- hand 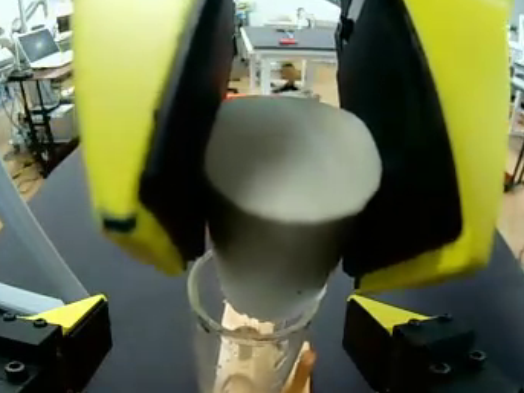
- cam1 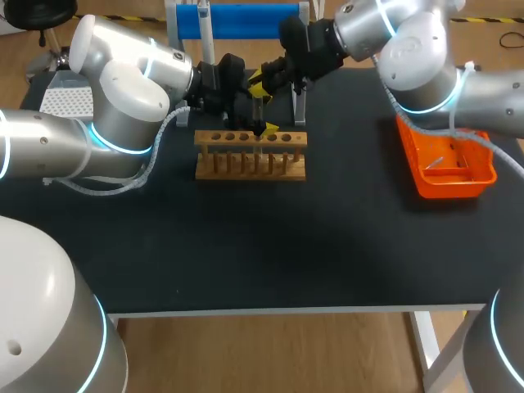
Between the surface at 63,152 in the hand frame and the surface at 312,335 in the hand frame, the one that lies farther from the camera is the surface at 63,152 in the hand frame.
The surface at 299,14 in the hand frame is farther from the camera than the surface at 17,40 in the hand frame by 1.74 meters.
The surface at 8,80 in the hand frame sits 1.36 meters from the camera.
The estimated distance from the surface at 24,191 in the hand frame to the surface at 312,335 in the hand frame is 2.16 meters.
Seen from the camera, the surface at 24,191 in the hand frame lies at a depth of 1.72 meters.
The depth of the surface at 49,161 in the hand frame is 1.92 meters.
